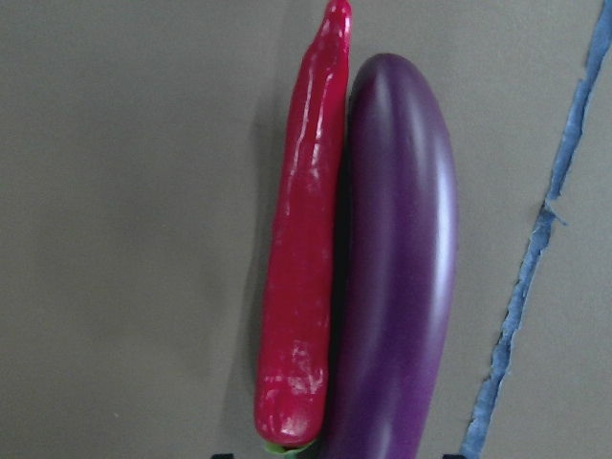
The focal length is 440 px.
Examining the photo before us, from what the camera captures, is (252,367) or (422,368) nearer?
(422,368)

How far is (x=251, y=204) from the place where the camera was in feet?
0.66

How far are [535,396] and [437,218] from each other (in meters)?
0.10

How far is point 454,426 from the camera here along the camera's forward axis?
0.20 meters

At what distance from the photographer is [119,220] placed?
7.90 inches

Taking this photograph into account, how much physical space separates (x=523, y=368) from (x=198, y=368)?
14.9 cm

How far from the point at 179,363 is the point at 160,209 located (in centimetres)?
7.0

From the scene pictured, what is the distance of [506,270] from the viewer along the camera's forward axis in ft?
0.67

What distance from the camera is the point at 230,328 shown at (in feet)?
0.66

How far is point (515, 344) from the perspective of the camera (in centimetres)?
20.4

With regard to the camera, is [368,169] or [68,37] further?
[68,37]

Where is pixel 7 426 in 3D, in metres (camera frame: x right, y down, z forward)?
(-0.134, 0.087, 0.198)

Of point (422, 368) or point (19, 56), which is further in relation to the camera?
point (19, 56)

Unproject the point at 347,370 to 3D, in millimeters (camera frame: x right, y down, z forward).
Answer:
(16, 54, 173)

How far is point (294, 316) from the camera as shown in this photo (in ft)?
0.58

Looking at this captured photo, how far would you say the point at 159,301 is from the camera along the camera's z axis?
0.20 m

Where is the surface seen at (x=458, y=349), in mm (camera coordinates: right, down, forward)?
(70, 54, 204)

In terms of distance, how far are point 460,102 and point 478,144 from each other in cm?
2.1

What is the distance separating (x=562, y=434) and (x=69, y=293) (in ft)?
0.77

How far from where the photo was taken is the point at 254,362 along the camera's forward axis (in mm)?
201

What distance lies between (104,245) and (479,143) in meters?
0.18
